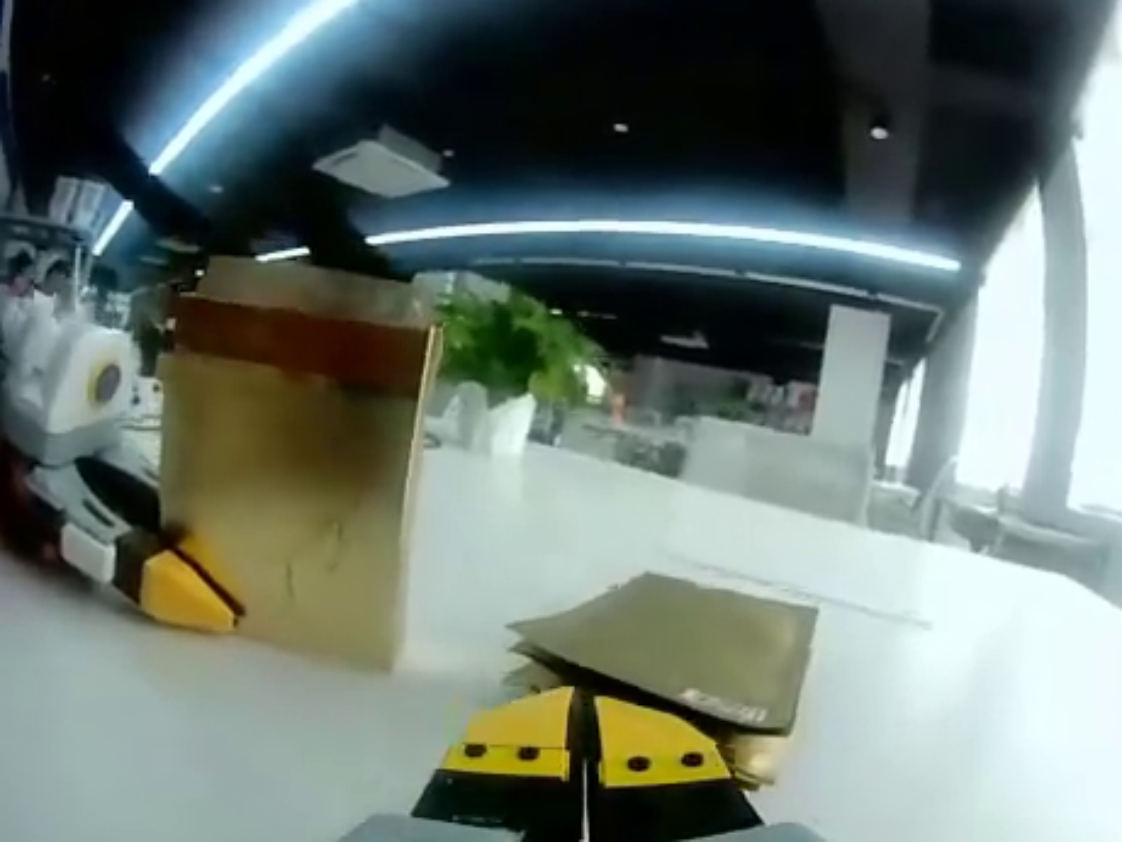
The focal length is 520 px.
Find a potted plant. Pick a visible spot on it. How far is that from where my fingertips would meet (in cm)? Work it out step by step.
Where the fingertips would meet: pixel (643, 661), depth ≈ 12.8 cm
Potted plant: pixel (512, 346), depth ≈ 90.3 cm
Forward = object depth - fingertip depth = 90.3 - 12.8 = 77.5 cm
Right of the fingertips ≈ -16.8 cm
Down from the fingertips ≈ -23.9 cm
Total distance = √(forward² + right² + down²) = √(77.5² + (-16.8)² + (-23.9)²) = 82.8 cm
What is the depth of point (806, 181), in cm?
317.2
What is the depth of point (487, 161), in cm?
364.4
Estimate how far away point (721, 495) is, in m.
1.07
